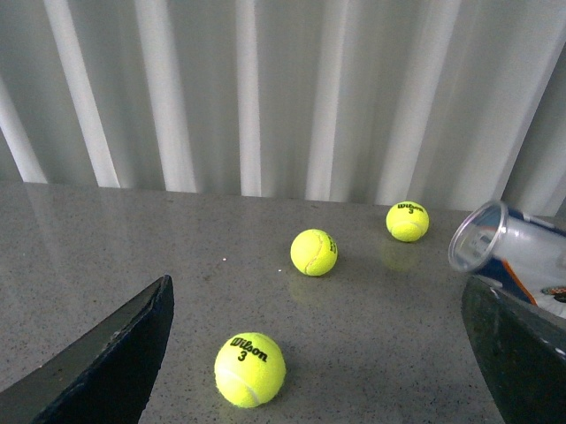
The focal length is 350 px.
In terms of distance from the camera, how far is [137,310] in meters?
0.081

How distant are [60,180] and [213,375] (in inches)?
23.62

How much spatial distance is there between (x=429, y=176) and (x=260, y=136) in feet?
1.079

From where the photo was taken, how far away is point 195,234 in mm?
583

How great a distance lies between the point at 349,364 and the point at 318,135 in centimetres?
39.9

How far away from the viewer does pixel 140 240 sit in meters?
0.560

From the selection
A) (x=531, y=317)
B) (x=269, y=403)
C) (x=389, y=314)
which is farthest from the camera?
(x=389, y=314)

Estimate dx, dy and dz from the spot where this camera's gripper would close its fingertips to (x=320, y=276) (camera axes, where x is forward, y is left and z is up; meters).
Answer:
(0.407, -0.046, -0.064)

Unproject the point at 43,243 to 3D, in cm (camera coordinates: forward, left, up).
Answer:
(54.4, 37.1, -4.1)

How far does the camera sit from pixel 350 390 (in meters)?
0.356

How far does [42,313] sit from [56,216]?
0.244m

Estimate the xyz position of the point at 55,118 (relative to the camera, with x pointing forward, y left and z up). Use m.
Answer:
(0.665, 0.433, 0.187)

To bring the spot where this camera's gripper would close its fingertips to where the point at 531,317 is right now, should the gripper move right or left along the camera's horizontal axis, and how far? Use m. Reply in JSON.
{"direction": "right", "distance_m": 0.048}

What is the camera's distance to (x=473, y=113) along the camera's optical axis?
0.613 meters

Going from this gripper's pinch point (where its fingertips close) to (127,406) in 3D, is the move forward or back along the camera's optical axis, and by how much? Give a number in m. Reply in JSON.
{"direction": "back", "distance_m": 0.025}

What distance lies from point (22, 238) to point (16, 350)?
24.1cm

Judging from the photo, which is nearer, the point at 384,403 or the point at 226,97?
the point at 384,403

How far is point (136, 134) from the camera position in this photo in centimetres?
67.8

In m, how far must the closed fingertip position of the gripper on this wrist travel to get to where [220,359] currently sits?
0.254

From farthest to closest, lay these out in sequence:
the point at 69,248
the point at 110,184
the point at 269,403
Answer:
the point at 110,184, the point at 69,248, the point at 269,403

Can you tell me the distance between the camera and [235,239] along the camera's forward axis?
1.889 ft

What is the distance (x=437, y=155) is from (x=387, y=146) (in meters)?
0.095

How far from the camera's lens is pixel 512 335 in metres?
0.079

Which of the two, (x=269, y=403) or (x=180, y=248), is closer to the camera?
(x=269, y=403)

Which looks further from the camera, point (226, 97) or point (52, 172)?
point (52, 172)

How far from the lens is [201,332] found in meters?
0.410

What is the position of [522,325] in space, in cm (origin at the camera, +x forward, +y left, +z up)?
(7.7, -5.3, -2.4)
